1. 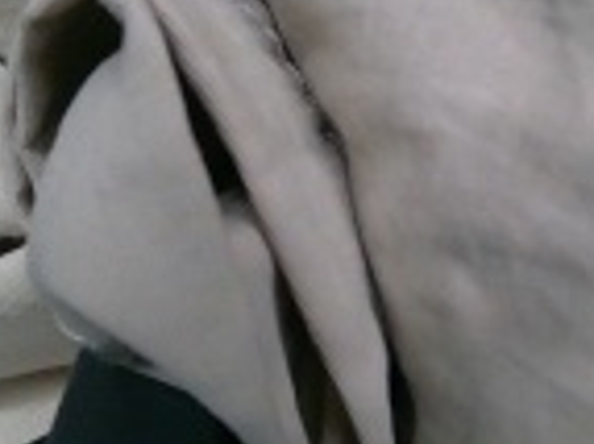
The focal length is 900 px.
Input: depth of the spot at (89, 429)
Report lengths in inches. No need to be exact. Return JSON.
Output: {"estimate_in": 3}
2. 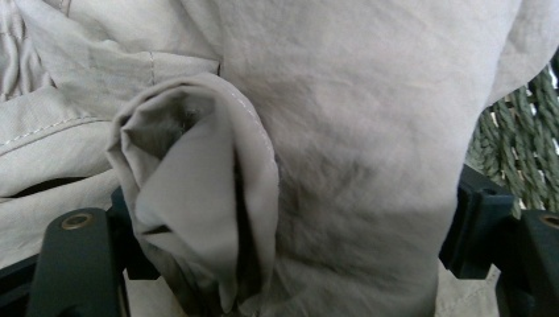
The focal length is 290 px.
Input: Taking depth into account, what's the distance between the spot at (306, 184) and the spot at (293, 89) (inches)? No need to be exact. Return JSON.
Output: {"estimate_in": 1}
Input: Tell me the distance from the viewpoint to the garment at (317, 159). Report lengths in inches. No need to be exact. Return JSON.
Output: {"estimate_in": 3}
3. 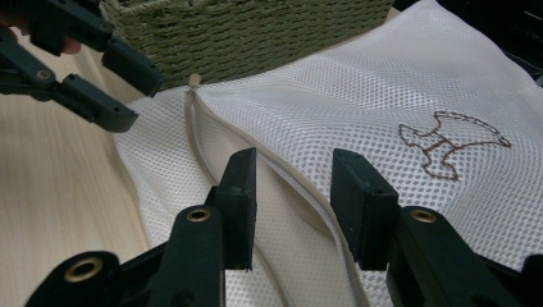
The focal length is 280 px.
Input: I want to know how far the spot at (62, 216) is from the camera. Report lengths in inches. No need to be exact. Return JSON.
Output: {"estimate_in": 9}
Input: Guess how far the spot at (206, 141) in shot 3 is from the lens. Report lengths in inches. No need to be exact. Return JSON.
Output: {"estimate_in": 11}
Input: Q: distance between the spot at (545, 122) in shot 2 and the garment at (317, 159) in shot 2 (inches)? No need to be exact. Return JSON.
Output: {"estimate_in": 4}
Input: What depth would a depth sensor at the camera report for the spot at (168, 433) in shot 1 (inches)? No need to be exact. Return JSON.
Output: {"estimate_in": 3}
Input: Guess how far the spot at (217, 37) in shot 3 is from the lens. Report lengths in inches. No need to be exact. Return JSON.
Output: {"estimate_in": 11}
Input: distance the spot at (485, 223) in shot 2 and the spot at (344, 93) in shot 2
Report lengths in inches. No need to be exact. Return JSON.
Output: {"estimate_in": 2}
